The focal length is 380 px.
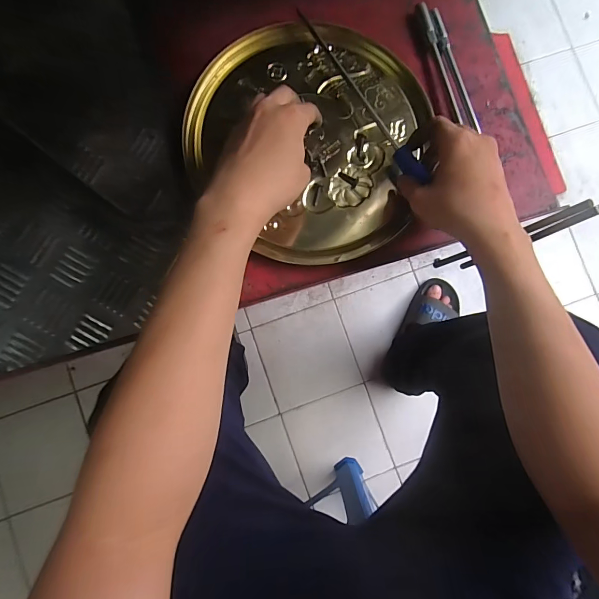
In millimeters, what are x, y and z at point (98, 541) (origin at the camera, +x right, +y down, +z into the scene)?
(-115, 138, 215)

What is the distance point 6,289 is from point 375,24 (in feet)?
1.601

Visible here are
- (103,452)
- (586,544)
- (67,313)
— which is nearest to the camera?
(103,452)

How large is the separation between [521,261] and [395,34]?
12.21 inches

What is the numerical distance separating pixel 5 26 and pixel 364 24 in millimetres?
373

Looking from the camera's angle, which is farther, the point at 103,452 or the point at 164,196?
the point at 164,196

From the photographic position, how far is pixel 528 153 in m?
0.413

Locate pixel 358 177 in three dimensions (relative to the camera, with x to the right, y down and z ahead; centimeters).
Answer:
(6.3, -13.0, 39.9)

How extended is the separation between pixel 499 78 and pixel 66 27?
47.9cm

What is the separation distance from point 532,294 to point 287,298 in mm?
585

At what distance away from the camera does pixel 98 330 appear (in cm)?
37.4

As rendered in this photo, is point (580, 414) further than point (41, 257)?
No

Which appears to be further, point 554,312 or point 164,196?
point 164,196

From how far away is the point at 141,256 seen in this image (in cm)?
37.9

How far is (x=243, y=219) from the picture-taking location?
0.888 feet

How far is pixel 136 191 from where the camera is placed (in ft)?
1.270

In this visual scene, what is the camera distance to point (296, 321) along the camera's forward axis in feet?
2.745

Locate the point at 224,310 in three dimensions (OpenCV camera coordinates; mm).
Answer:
(-54, 8, 273)

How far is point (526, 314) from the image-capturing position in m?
0.290

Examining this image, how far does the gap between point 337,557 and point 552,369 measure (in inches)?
11.85

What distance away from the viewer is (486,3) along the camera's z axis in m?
0.908

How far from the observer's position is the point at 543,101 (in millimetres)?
893

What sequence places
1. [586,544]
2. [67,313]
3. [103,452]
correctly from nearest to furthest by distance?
[103,452] < [586,544] < [67,313]
